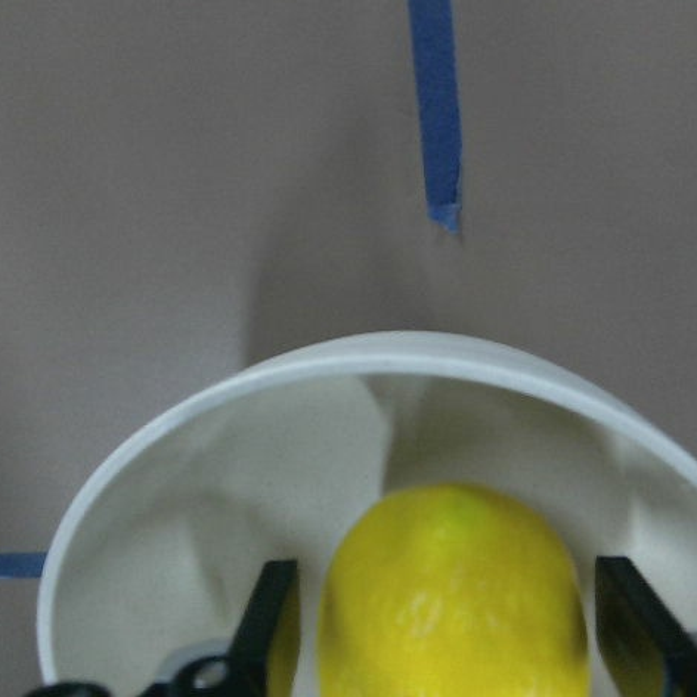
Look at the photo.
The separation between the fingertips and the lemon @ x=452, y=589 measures 1 cm.
